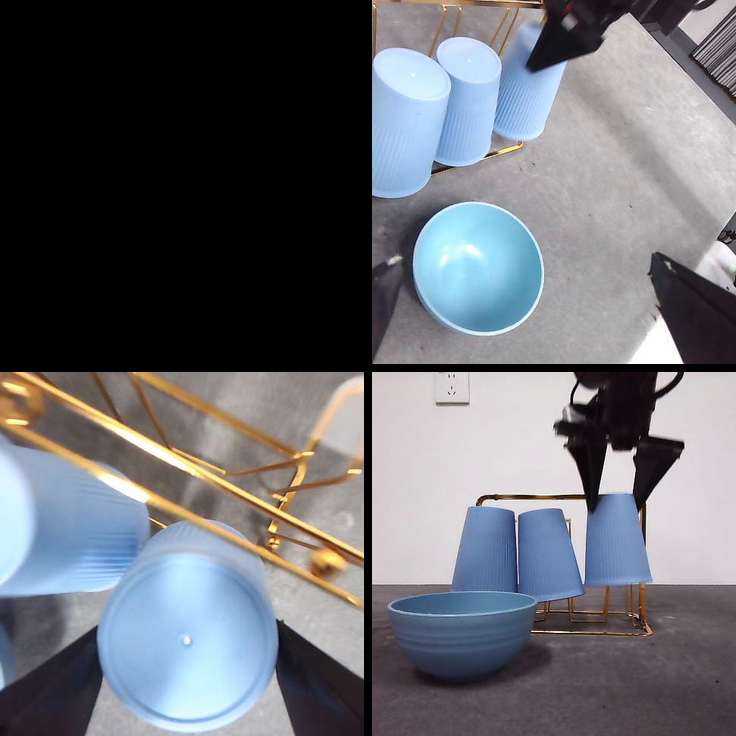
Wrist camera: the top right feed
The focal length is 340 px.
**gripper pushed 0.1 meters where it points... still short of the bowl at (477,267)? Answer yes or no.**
Yes.

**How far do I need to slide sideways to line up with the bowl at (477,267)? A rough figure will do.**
0.05 meters left.

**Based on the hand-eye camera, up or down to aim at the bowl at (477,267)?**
Down.

